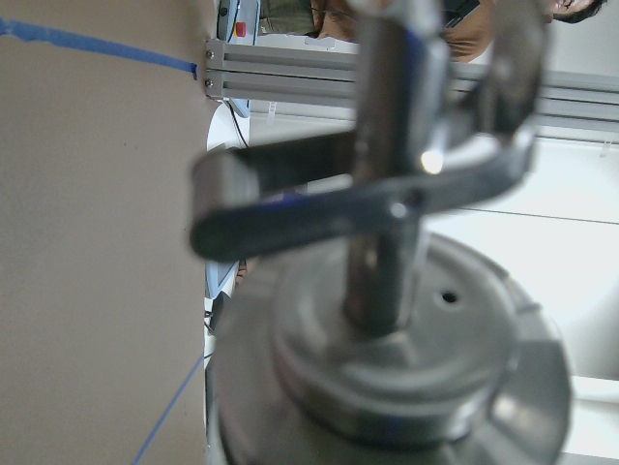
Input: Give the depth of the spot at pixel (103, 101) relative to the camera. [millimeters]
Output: Approximately 339 mm.
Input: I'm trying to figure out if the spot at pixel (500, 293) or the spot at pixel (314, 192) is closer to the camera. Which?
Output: The spot at pixel (314, 192).
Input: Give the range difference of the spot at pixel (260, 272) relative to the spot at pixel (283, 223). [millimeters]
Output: Approximately 58 mm.
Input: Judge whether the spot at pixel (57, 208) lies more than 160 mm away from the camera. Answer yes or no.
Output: Yes.
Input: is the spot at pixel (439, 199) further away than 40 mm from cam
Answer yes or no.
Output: Yes.
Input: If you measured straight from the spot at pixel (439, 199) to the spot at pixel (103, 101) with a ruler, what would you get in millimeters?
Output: Approximately 314 mm.
